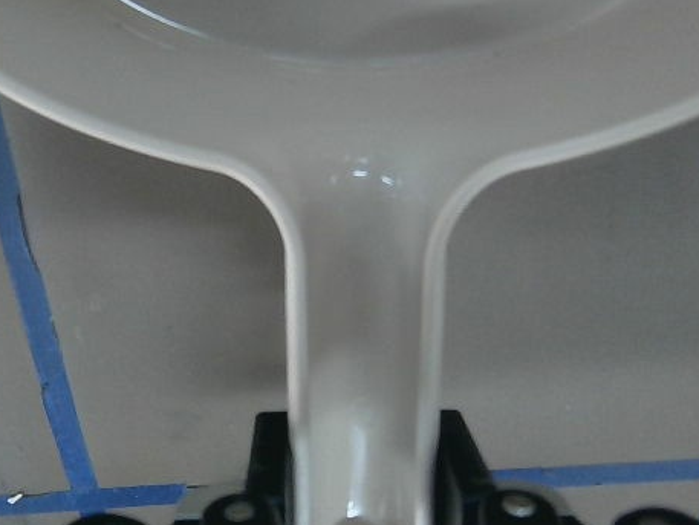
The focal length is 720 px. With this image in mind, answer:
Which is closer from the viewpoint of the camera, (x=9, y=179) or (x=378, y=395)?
(x=378, y=395)

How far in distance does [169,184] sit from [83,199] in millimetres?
27

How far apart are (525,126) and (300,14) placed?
67 mm

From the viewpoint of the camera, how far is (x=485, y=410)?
0.832 ft

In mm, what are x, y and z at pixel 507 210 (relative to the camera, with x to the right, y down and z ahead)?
(48, -16, 223)

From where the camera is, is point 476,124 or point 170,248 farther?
point 170,248

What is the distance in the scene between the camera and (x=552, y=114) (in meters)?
0.150

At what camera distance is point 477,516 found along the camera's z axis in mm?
116

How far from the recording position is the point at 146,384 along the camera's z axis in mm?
241

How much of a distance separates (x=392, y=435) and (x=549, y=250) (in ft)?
0.330

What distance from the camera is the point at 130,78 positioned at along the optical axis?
0.159 metres

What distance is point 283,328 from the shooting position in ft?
0.773

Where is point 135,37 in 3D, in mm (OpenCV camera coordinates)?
(-52, -55, 175)

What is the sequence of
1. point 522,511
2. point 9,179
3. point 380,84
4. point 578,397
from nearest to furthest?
1. point 522,511
2. point 380,84
3. point 9,179
4. point 578,397

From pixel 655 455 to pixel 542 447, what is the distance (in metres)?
0.043

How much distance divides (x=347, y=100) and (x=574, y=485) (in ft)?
0.581

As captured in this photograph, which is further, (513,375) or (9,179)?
(513,375)

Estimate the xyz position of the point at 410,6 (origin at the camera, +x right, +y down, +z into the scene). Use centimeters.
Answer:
(1.5, -6.4, 18.2)

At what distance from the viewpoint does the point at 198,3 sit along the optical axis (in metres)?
0.179

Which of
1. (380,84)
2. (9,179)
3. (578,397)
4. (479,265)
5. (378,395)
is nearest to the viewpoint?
(378,395)

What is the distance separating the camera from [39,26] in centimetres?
15.4

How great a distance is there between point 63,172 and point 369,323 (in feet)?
0.364

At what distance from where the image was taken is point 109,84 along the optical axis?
153mm
